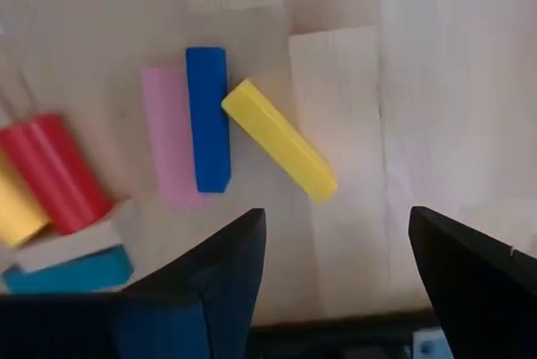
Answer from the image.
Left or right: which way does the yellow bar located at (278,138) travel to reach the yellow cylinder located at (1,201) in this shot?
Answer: left
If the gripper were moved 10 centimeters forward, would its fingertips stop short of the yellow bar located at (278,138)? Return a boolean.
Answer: false
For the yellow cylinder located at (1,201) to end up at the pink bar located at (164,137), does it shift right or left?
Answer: right
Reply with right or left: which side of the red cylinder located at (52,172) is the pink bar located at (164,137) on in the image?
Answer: right
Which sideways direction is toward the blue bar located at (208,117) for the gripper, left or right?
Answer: left
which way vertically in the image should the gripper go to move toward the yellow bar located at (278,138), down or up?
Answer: up
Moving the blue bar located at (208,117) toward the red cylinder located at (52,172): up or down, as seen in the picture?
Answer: down
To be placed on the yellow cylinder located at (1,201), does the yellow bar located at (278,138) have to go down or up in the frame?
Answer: down
